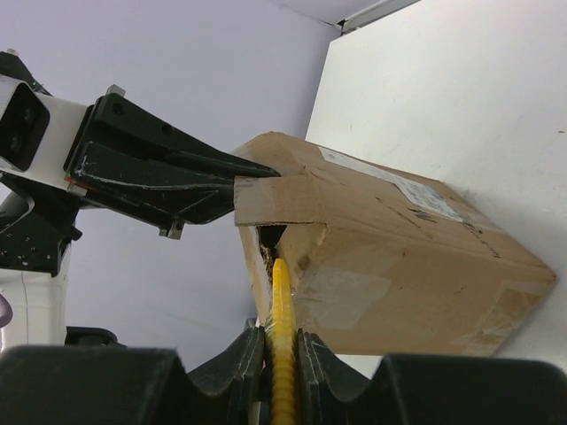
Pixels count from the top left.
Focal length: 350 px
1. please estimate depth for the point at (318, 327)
About 22.8 centimeters
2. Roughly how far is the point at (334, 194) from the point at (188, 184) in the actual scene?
About 9.6 centimeters
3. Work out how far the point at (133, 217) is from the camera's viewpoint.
About 26.0 centimeters
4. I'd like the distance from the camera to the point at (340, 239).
About 19.4 centimeters
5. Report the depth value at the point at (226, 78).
About 74.4 centimeters
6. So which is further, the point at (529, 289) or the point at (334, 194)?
The point at (529, 289)
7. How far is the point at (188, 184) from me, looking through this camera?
About 23.0 centimeters
